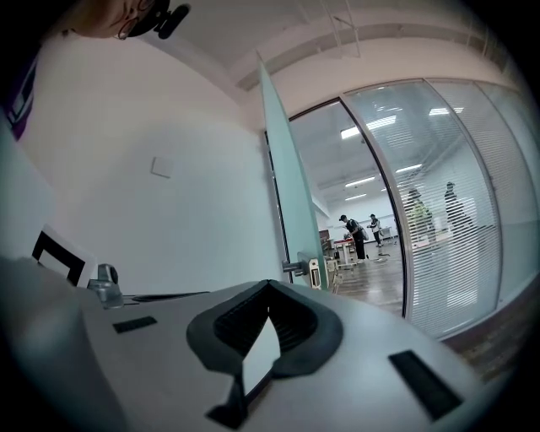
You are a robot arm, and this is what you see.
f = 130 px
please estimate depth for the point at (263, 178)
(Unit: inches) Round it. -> 47
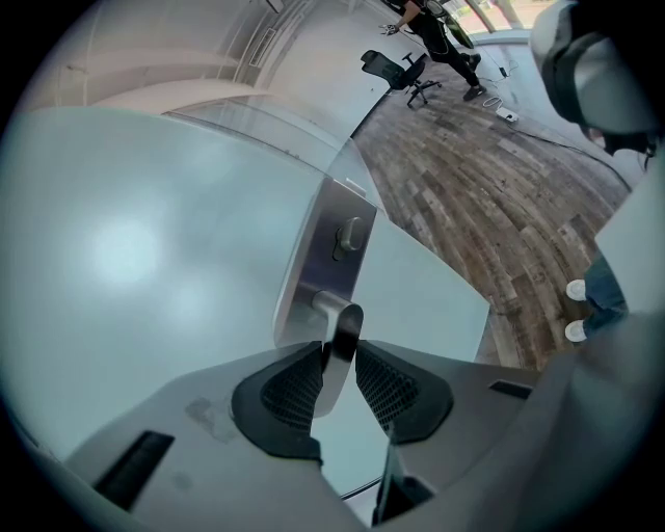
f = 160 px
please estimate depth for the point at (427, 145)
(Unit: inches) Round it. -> 52
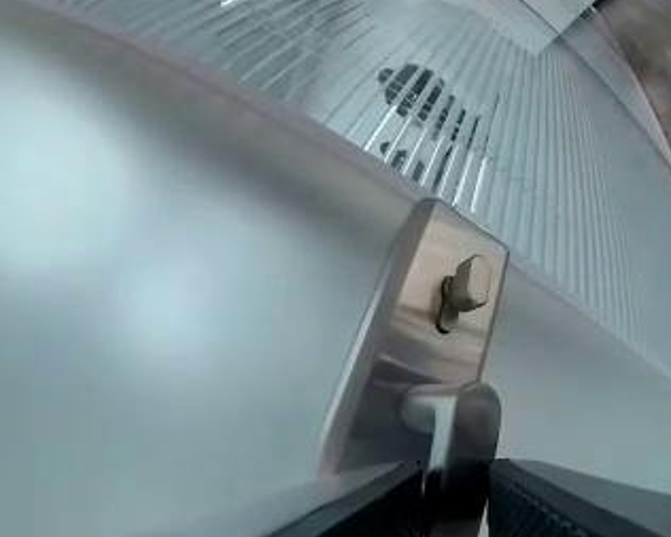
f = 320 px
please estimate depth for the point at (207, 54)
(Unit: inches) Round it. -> 11
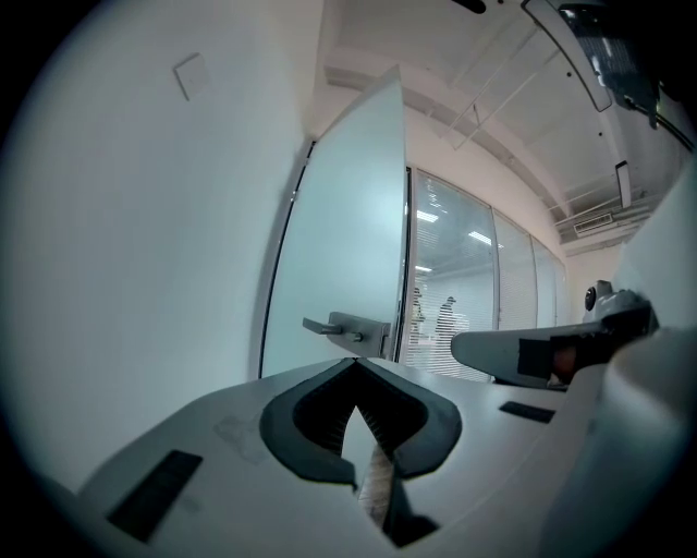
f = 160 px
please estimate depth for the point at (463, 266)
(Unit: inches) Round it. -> 51
